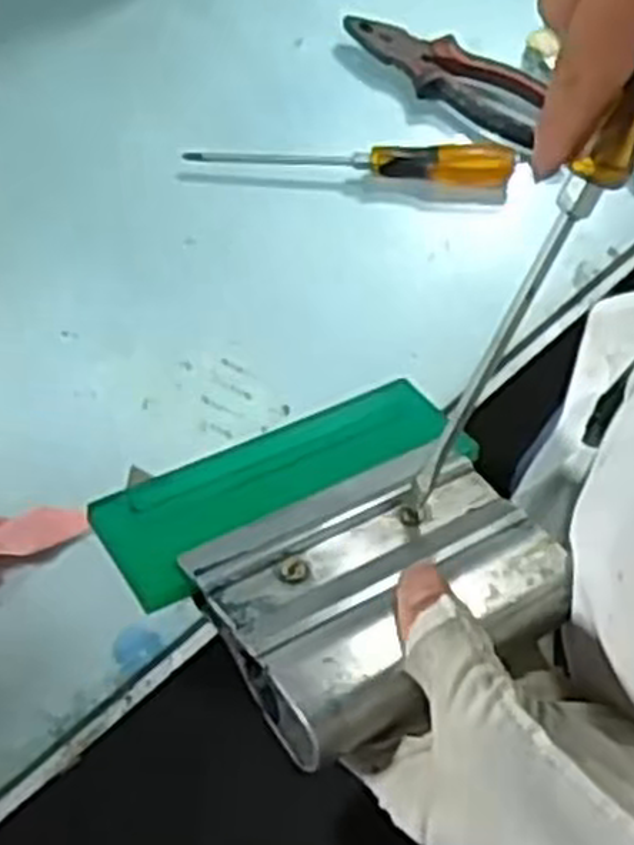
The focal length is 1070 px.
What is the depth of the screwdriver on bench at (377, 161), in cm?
79.0
